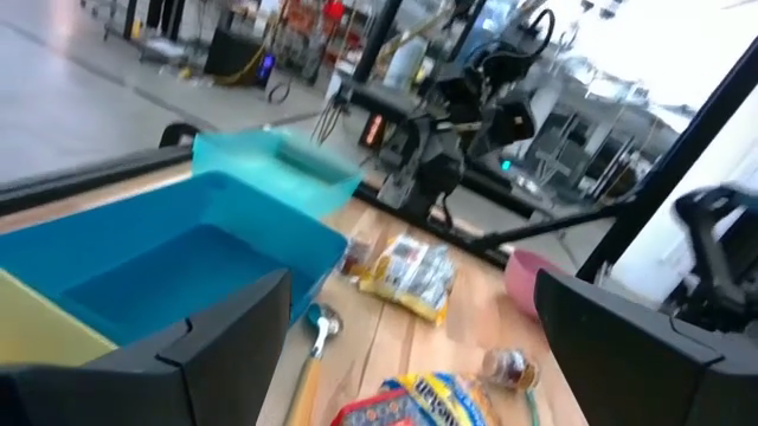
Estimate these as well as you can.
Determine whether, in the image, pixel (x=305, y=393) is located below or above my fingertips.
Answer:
Pixel (x=305, y=393) appears below the fingertips in the image.
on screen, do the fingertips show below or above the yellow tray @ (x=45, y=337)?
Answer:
The fingertips appear above the yellow tray @ (x=45, y=337) in the photo.
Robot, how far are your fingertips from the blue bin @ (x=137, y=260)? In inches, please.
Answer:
14.2 inches in a straight line.
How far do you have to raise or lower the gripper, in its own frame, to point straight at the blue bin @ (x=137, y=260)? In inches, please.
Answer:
Move 4.4 inches down.
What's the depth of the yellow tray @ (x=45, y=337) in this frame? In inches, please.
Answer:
Its depth is about 8.8 inches.
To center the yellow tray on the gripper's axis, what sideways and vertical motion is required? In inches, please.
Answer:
It needs 8.3 inches left and 3.5 inches down.
